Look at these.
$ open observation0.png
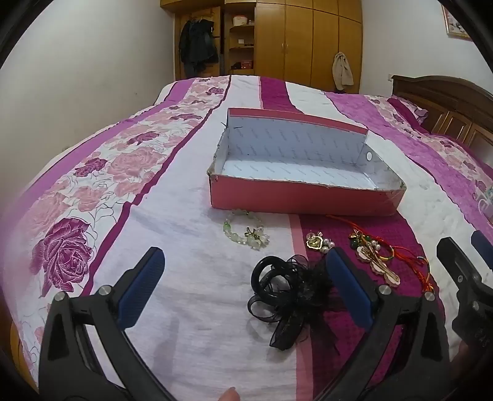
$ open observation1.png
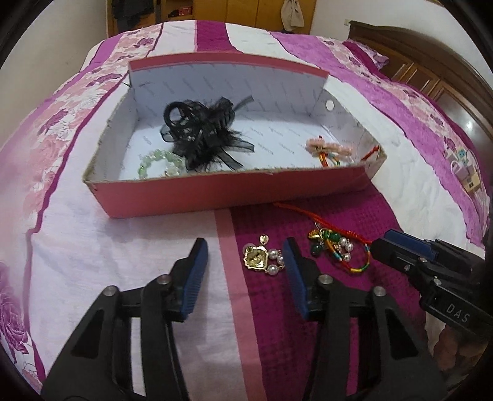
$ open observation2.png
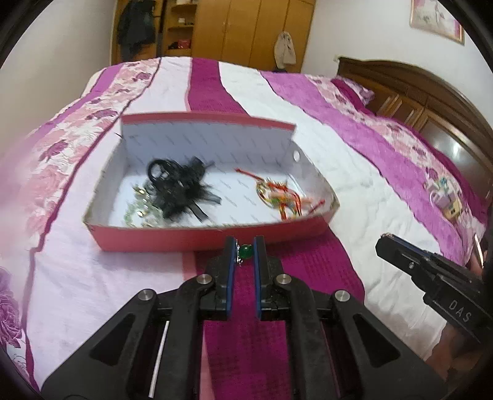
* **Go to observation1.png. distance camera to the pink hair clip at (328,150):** 0.21 m.
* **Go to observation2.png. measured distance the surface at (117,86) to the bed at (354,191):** 1.09 m.
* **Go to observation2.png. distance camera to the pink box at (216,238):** 0.17 m.
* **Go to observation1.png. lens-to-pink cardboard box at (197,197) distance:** 0.13 m.
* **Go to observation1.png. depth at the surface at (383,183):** 0.20 m.
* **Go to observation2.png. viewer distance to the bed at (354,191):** 0.31 m.
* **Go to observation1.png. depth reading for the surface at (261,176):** 0.12 m.
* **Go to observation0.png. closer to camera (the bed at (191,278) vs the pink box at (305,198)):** The bed.
